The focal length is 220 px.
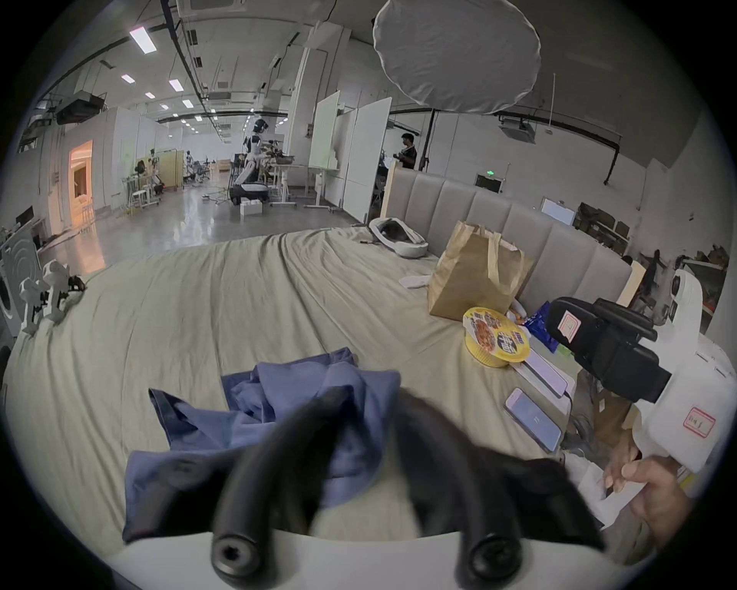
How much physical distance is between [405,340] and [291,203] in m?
3.688

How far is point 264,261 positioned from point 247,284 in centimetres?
14.8

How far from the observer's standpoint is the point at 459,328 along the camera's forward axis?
54.0cm

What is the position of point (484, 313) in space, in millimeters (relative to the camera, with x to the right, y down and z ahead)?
(301, 45, 515)

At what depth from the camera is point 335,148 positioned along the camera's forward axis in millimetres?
3330

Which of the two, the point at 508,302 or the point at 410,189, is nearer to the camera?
the point at 508,302

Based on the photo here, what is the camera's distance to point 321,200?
155.49 inches

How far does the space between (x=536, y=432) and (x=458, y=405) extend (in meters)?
0.187

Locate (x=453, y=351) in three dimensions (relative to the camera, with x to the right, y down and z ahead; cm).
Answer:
(19.4, 12.6, 46.1)

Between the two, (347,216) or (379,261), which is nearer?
(379,261)

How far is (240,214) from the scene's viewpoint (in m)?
2.820

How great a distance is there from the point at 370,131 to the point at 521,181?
5.506m

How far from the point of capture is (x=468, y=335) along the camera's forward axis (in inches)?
18.63

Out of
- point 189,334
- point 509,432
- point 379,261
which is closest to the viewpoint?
point 509,432

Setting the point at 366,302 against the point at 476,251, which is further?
the point at 366,302

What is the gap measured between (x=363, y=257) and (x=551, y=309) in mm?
687

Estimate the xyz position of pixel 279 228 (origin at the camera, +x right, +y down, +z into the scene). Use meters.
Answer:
(-1.097, -0.838, 2.472)

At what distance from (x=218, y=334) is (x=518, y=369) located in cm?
67.7

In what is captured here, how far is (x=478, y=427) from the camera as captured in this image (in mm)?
304

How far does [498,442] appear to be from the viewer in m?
0.277

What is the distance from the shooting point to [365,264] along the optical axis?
74.0cm

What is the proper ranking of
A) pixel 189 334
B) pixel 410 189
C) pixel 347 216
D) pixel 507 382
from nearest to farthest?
pixel 189 334 → pixel 507 382 → pixel 410 189 → pixel 347 216

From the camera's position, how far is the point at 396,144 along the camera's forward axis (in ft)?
23.026
